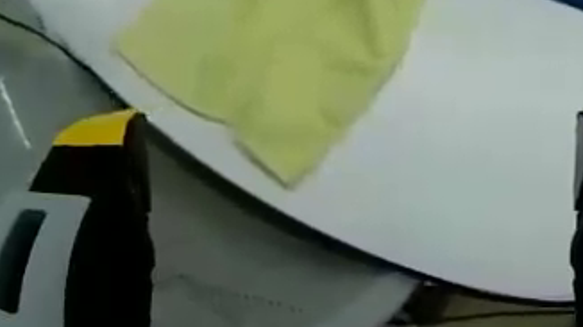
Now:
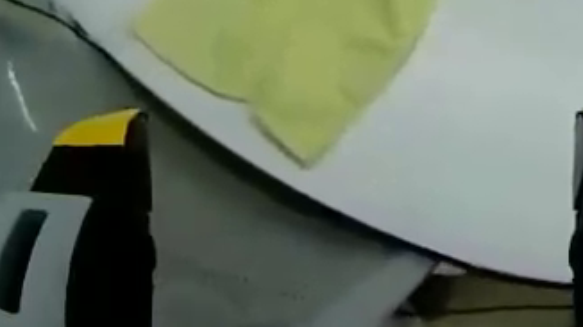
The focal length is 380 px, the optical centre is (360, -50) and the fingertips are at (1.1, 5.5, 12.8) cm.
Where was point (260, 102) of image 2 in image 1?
[242, 125]
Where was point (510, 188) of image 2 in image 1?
[495, 207]
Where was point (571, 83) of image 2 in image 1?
[556, 97]
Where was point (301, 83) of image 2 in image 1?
[283, 104]
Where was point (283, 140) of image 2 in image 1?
[265, 162]
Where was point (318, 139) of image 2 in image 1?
[300, 161]
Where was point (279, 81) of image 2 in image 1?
[262, 101]
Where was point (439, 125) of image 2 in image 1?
[421, 146]
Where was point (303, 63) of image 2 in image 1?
[284, 84]
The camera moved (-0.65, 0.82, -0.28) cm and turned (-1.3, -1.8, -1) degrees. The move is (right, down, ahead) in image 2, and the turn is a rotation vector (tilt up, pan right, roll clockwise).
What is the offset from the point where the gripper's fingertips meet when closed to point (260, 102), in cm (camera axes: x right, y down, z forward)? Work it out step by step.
Same point in image 1: (242, 125)
Lens distortion: too large to triangulate
Depth ≈ 24.6 cm
Right of the camera ≈ -7.1 cm
Down from the camera ≈ 10.8 cm
Offset = (right, down, depth) - fingertips = (-7.1, 10.8, 24.6) - (1.1, 5.5, 12.8) = (-8.2, 5.3, 11.8) cm
Would the fingertips close on that exact spot? no
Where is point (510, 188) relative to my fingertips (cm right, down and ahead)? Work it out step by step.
Same point in image 1: (495, 207)
Lens distortion: too large to triangulate
Depth ≈ 16.4 cm
Right of the camera ≈ 8.1 cm
Down from the camera ≈ 12.9 cm
Offset = (right, down, depth) - fingertips = (8.1, 12.9, 16.4) - (1.1, 5.5, 12.8) = (7.0, 7.4, 3.6) cm
Would the fingertips close on that exact spot? no
